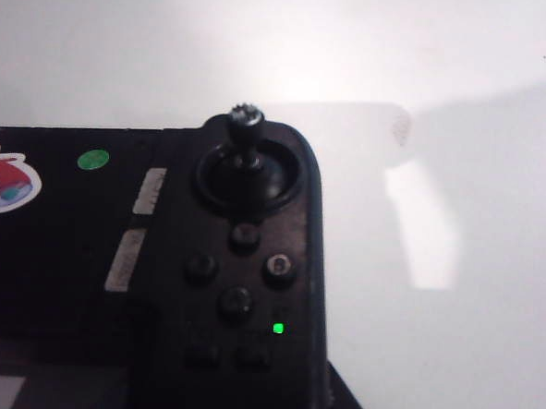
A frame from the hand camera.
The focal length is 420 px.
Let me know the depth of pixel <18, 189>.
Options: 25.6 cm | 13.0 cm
13.0 cm

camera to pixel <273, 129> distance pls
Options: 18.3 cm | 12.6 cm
12.6 cm

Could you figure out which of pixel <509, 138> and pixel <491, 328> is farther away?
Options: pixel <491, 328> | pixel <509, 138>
pixel <509, 138>

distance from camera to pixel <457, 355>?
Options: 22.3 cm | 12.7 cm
12.7 cm

